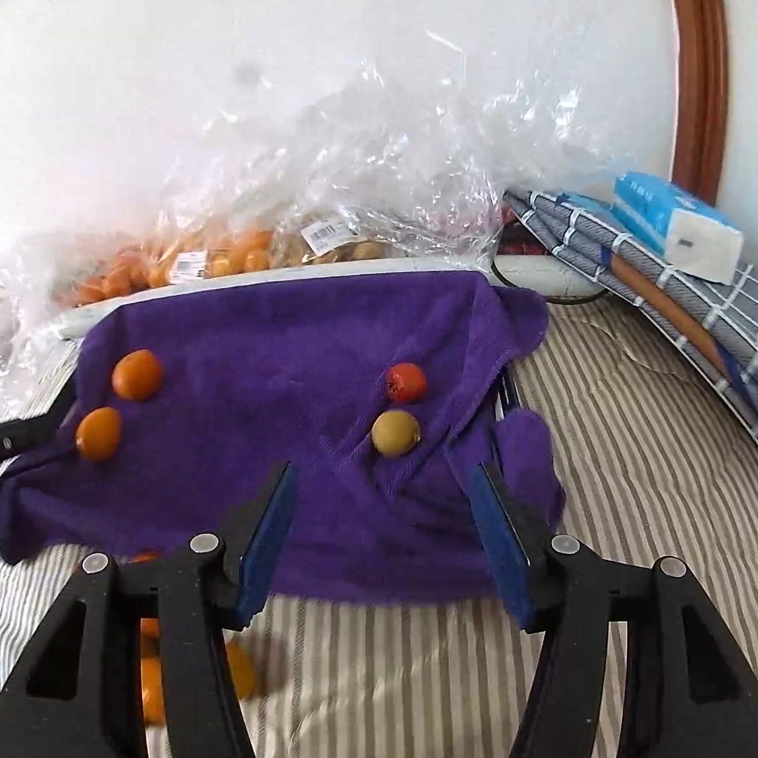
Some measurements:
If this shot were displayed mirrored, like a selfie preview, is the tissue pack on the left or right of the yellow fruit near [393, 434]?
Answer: Left.
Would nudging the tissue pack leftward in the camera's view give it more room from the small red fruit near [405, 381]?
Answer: No.
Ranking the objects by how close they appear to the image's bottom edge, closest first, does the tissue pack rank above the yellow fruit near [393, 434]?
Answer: No.
